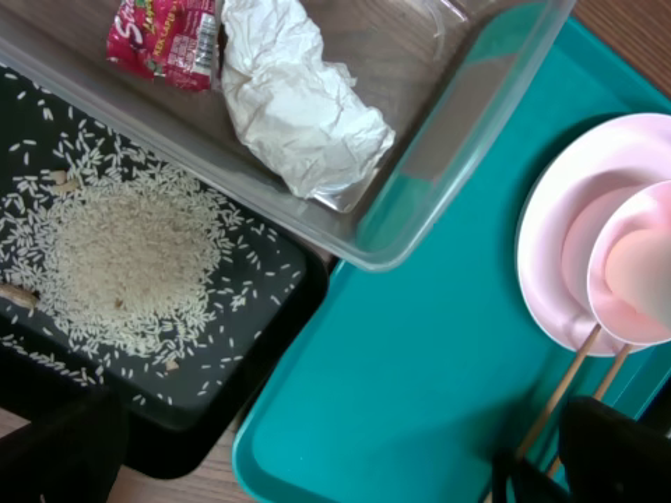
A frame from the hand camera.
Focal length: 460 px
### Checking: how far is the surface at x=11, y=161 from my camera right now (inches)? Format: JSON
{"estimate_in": 10.9}

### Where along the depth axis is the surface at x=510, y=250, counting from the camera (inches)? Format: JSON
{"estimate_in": 13.4}

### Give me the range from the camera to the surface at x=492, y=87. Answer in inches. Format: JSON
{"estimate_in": 9.0}

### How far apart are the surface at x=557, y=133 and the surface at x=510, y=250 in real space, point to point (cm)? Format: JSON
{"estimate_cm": 9.1}

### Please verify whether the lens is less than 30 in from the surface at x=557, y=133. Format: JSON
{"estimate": true}

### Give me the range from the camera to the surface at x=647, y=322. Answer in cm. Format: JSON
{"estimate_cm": 33.2}

